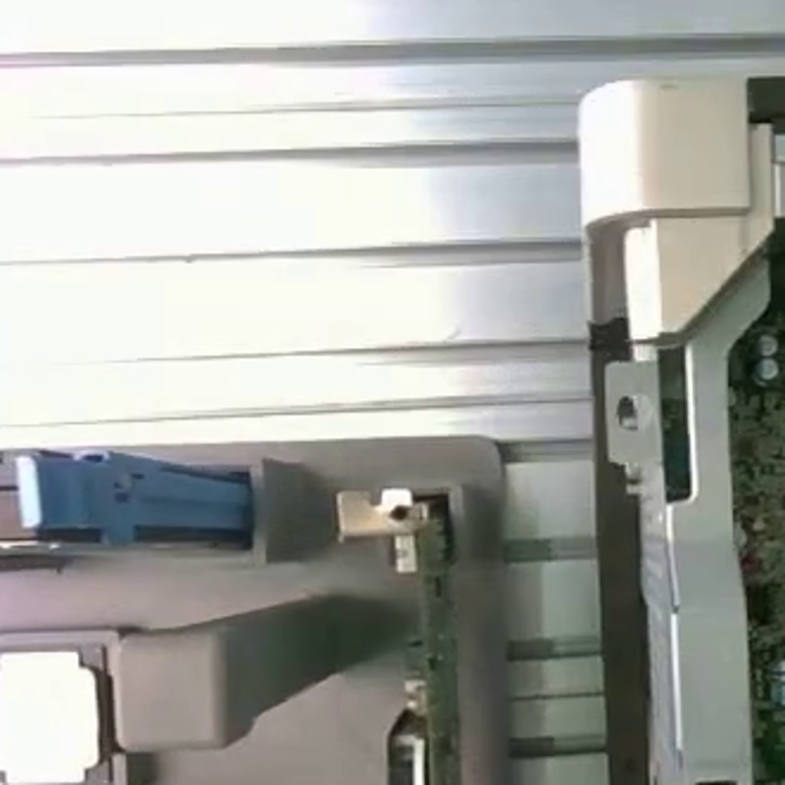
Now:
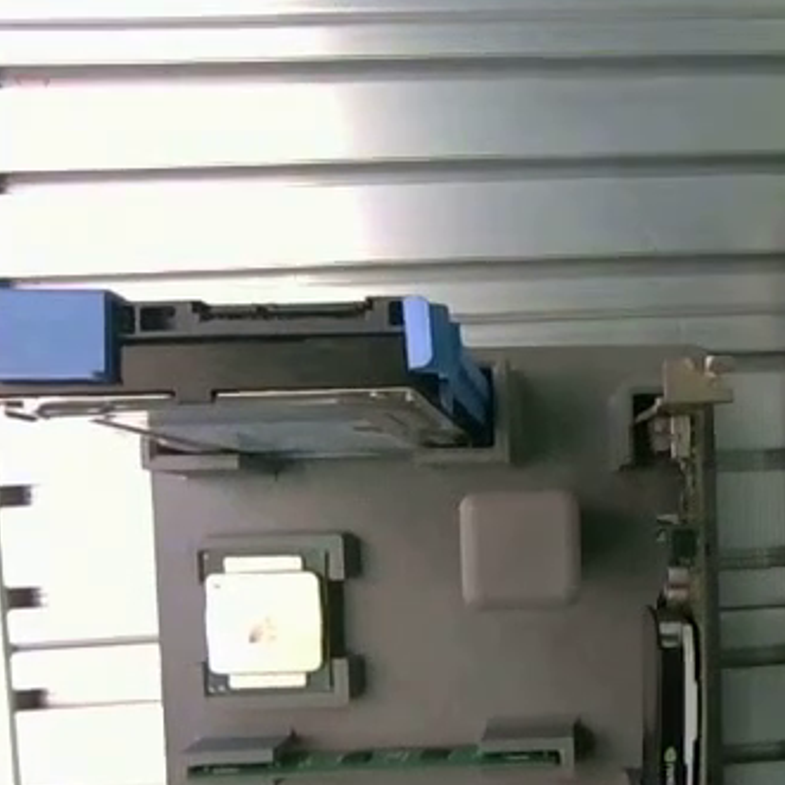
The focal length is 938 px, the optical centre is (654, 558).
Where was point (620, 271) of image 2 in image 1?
[406, 362]
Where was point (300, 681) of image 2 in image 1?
[78, 777]
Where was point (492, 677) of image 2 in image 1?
[277, 769]
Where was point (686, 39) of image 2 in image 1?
[473, 128]
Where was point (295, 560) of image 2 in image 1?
[71, 656]
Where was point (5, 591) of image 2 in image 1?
out of view
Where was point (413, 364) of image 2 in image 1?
[27, 523]
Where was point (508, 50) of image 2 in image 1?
[293, 143]
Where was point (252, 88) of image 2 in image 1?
[37, 183]
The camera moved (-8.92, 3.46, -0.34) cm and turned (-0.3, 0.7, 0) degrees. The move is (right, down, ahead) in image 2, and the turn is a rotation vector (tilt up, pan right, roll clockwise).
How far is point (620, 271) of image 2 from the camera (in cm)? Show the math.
In image 1: (406, 362)
Lens distortion: small
Without the rotation = (406, 362) rotated by (0.3, -0.7, 0) degrees = (393, 356)
Disparity in x = 393 − 620 = -227 px
Pixels from centre = 393 − 654 = -261 px
Depth = (focal length × move right − pixels from centre × move ahead) ÷ disparity = (938 × (-8.92) − (-261) × (-0.34)) ÷ (-227) = (-8366.96 − 88.74) ÷ (-227) = -8455.7 ÷ (-227) = 37.2 cm
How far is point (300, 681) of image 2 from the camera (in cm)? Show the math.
In image 1: (78, 777)
Lens distortion: too large to triangulate
Depth by eye ≈ 34.8 cm
